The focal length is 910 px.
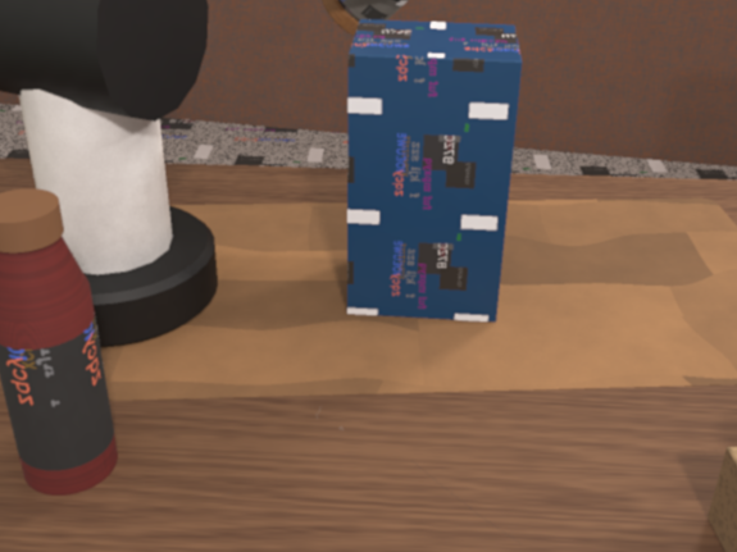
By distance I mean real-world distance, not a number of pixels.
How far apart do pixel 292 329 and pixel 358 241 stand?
0.210 ft

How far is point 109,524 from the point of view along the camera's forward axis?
1.296 feet

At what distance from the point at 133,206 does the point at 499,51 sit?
0.212 m

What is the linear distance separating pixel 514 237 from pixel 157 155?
0.825ft

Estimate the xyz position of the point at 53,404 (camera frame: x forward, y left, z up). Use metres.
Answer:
(0.383, 0.132, -0.054)

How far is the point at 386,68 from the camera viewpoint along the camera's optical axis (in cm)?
45.7

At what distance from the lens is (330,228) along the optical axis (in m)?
0.628

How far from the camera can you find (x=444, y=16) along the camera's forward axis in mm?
2802

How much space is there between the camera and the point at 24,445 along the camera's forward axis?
39.7 centimetres

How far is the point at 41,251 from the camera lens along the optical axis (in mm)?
357

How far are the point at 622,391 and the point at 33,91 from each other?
1.113ft

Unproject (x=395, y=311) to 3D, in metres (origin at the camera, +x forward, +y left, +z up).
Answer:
(0.532, -0.016, -0.021)

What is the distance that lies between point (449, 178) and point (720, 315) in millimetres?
191

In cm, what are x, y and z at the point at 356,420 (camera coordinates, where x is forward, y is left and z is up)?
(45.5, 0.6, -7.2)

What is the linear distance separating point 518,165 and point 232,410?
2.492 meters

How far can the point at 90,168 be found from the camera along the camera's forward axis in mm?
473

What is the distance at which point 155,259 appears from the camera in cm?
52.0

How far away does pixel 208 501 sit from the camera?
0.407m
